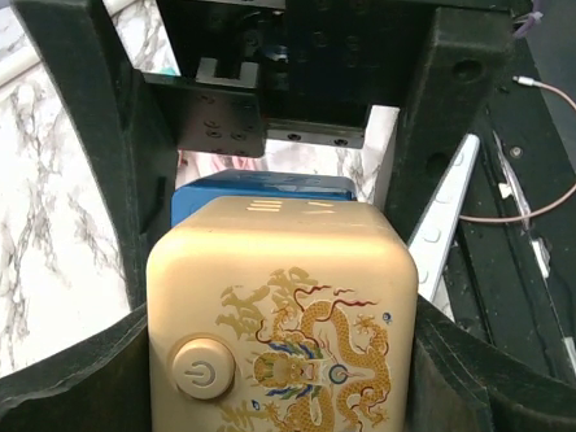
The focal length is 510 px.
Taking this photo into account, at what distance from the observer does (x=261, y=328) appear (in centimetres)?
10.3

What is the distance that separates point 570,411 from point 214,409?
0.071m

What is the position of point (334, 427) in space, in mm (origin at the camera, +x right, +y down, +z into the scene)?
(10, 44, 104)

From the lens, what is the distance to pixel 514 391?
0.073 meters

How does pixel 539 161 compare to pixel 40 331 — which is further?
pixel 40 331

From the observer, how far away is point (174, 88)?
182 millimetres

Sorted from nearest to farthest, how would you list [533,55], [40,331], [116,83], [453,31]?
[453,31] → [116,83] → [533,55] → [40,331]

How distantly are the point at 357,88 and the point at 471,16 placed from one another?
4.6 centimetres

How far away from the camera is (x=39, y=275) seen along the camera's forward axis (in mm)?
626

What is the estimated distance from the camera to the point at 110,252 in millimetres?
610

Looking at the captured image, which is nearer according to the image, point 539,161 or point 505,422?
point 505,422

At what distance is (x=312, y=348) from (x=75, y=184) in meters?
0.625

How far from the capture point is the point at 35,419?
0.220ft

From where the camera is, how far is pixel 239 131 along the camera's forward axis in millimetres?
203

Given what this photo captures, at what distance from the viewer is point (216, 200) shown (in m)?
0.140

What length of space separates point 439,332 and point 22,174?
706mm

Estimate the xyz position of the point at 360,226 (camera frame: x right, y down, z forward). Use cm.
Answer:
(1.6, 0.2, 11.4)

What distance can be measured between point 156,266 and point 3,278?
62.9 centimetres

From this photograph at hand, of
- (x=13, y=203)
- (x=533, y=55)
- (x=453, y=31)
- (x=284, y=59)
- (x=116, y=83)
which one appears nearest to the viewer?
(x=453, y=31)

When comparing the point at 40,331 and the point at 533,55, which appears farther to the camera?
the point at 40,331

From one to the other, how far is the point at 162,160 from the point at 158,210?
20 millimetres

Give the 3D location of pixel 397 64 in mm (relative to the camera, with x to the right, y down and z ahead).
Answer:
(33, -46, 154)

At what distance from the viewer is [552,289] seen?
0.464 m
